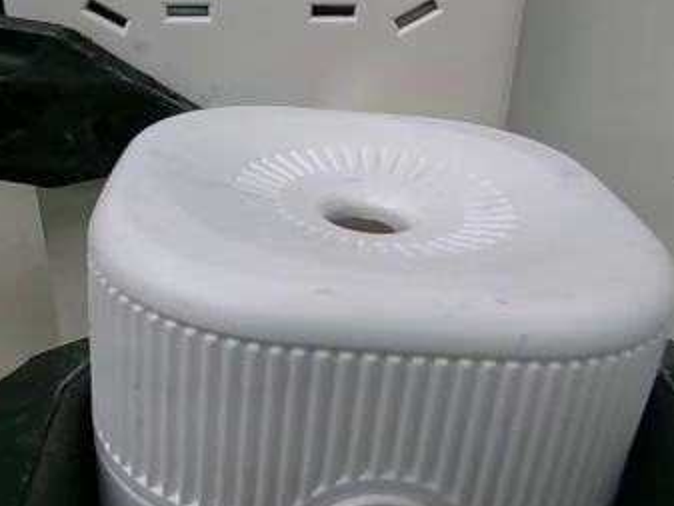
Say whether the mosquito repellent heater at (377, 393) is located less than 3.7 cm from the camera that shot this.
no
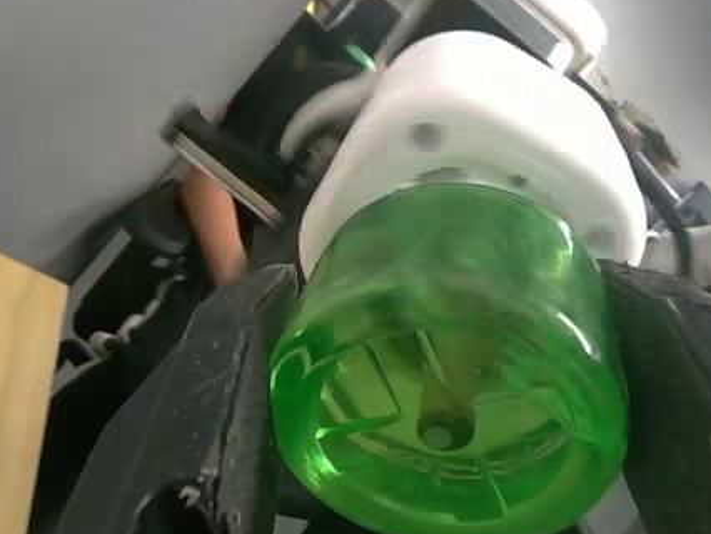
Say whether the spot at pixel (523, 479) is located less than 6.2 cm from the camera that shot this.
no
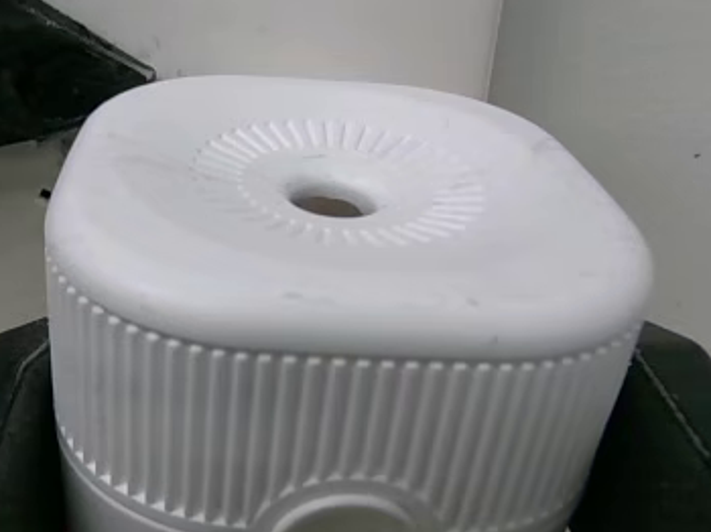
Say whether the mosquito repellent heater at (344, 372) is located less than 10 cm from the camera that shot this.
yes
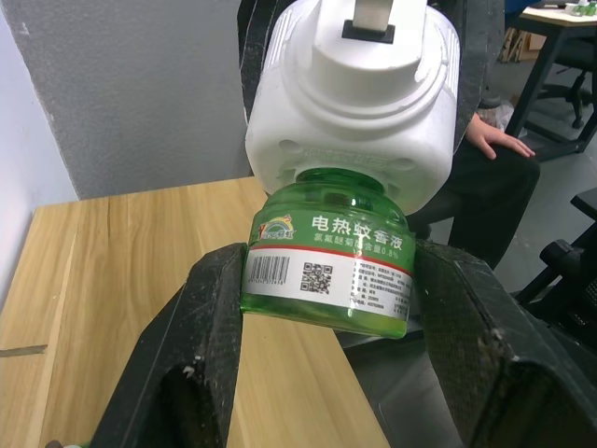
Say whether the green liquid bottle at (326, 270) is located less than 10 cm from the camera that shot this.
yes
